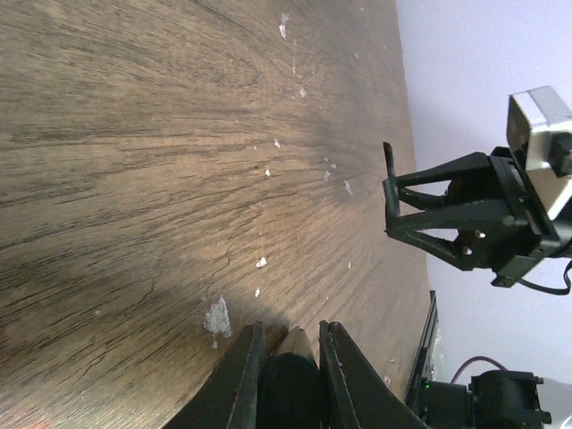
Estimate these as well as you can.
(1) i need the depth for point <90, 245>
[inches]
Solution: about 4.3 in
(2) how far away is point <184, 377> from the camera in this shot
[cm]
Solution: about 13.8 cm
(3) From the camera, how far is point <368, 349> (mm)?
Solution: about 342 mm
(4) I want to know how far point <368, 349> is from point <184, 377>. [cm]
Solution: about 24.6 cm
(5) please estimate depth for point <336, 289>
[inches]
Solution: about 11.1 in
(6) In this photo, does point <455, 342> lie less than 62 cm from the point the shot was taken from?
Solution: no
